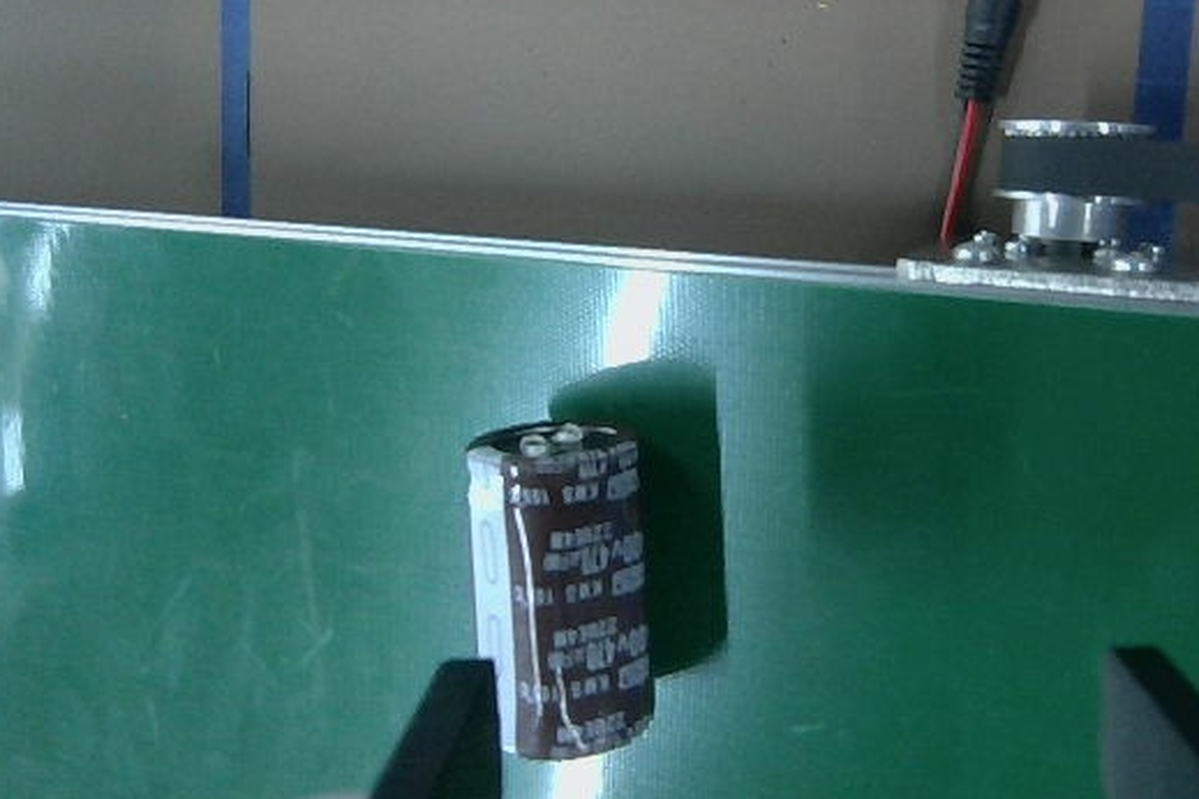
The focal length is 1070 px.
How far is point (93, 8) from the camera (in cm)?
31.8
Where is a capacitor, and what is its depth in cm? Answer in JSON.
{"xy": [553, 486], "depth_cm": 17.5}
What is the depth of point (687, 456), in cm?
19.5
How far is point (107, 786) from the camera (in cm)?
25.2
